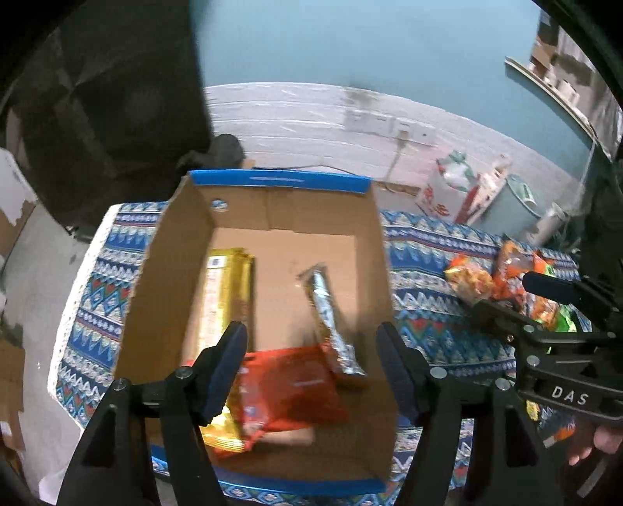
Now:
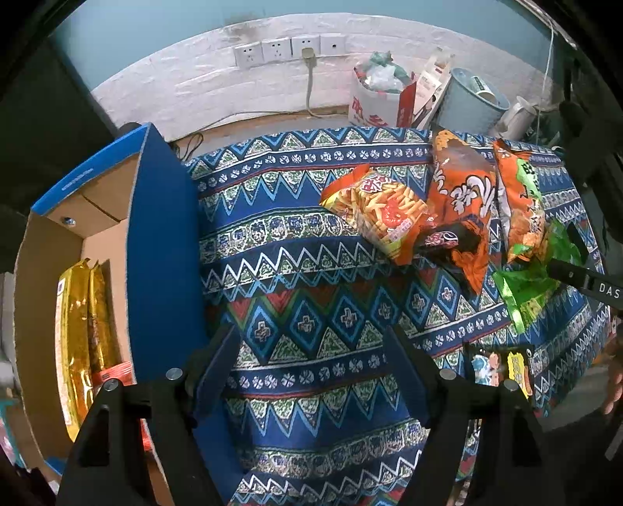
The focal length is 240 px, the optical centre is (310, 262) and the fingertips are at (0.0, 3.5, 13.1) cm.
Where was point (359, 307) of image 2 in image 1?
[454, 339]
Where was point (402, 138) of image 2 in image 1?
[482, 239]
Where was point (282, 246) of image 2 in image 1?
[421, 291]
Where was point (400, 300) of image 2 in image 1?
[472, 341]
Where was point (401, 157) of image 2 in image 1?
[480, 252]
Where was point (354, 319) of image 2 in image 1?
[451, 345]
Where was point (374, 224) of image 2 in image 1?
[473, 290]
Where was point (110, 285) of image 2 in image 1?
[254, 279]
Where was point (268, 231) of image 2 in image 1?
[412, 280]
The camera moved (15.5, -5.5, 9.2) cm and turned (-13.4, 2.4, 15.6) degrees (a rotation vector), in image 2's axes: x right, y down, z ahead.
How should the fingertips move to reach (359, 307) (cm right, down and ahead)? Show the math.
Match in image 1: (454, 339)
Lens distortion: too large to triangulate
Depth ≈ 19.9 cm
Right of the camera ≈ 4.2 cm
Down from the camera ≈ 3.8 cm
Offset = (right, down, depth) - fingertips = (4.2, 3.8, 19.9) - (0.0, 3.5, 13.1) = (4.2, 0.3, 6.8) cm
Would the fingertips close on that exact spot? no
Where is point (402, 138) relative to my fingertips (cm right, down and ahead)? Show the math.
Match in image 1: (482, 239)
Lens distortion: too large to triangulate
Depth ≈ 24.1 cm
Right of the camera ≈ 10.9 cm
Down from the camera ≈ -14.7 cm
Offset = (right, down, depth) - fingertips = (10.9, -14.7, 24.1) - (0.0, 3.5, 13.1) = (10.9, -18.2, 11.0) cm
Would the fingertips close on that exact spot? no
